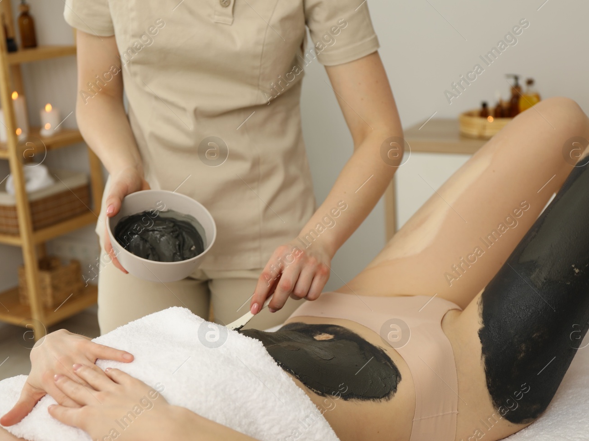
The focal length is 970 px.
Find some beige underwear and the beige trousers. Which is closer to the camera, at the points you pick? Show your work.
Beige underwear: at (416, 352), depth ~ 137.9 cm
Beige trousers: at (182, 293), depth ~ 159.5 cm
Comparison: 137.9 < 159.5
Closer: beige underwear
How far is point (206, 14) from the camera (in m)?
1.498
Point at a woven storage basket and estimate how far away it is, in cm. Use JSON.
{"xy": [38, 201], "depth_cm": 260.2}
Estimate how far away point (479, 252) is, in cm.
151.9
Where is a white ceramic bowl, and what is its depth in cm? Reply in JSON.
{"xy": [161, 205], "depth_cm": 151.0}
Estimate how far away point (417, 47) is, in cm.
253.7
